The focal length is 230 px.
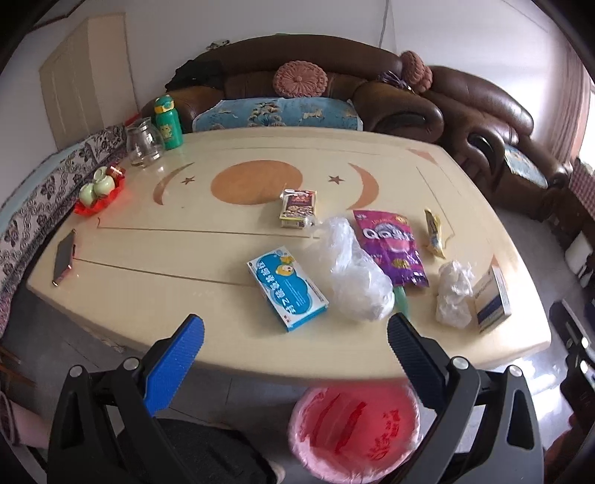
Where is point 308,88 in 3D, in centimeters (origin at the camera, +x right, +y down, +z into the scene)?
(9.1, -107.2, 122.7)

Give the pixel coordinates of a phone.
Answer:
(65,257)

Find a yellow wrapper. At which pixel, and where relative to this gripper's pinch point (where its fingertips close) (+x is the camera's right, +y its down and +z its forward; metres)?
(433, 233), offset (0.242, -0.066, 0.215)

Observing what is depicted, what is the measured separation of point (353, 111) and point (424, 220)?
0.970 m

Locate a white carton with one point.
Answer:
(491, 298)

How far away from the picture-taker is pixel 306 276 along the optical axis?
0.979 ft

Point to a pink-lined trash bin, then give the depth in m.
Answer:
(355, 428), 0.473 m

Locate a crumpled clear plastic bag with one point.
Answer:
(355, 277)

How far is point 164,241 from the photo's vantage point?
14.68 inches

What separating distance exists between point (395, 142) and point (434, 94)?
1.174 metres

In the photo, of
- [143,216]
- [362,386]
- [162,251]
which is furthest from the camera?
[143,216]

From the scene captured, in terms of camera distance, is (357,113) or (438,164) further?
(357,113)

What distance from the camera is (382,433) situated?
0.382 m

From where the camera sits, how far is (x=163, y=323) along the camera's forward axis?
0.887 feet

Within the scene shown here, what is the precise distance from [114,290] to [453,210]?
71.0 cm

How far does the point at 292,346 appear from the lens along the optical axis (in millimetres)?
257

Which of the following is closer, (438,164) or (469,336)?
(469,336)

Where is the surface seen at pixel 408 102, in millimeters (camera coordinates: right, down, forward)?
(586, -766, 895)

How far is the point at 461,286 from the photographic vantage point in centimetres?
23.3

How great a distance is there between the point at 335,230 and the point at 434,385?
0.247 meters

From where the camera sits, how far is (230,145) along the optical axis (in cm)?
64.0

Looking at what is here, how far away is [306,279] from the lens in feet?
0.969

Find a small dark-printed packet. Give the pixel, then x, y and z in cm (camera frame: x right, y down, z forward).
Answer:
[298,207], at (0.5, -7.6, 39.3)
